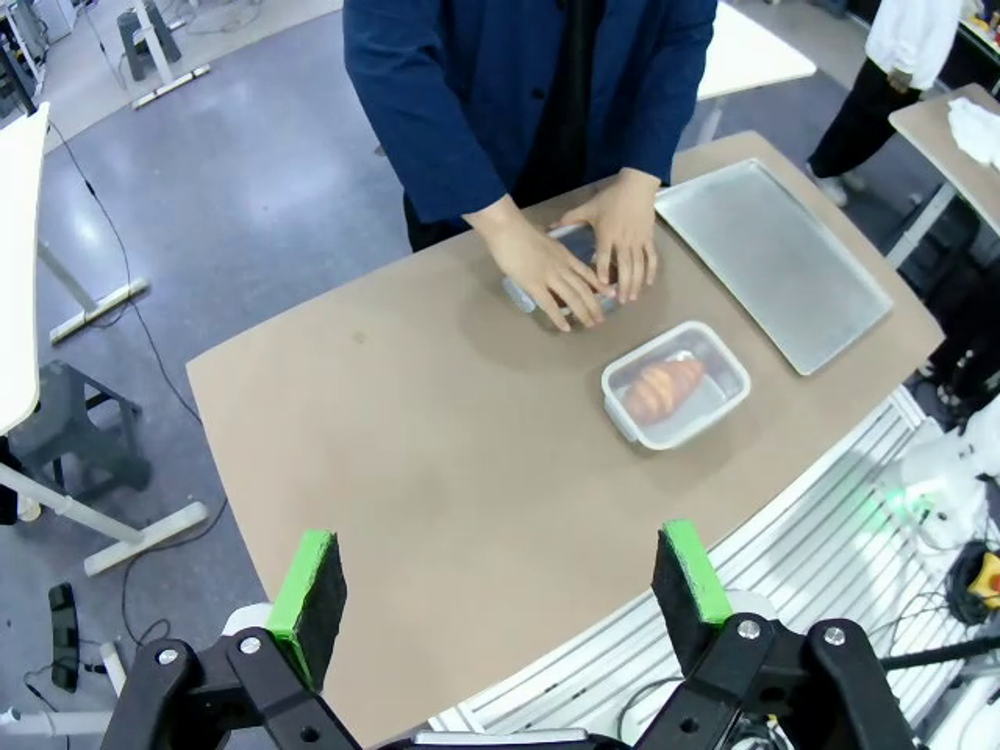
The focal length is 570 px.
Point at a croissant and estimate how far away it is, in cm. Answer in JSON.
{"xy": [664, 383], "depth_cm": 73.4}
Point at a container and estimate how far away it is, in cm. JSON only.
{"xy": [724, 386], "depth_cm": 75.0}
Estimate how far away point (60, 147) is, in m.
2.30
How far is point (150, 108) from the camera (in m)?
2.42
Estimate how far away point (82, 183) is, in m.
2.16
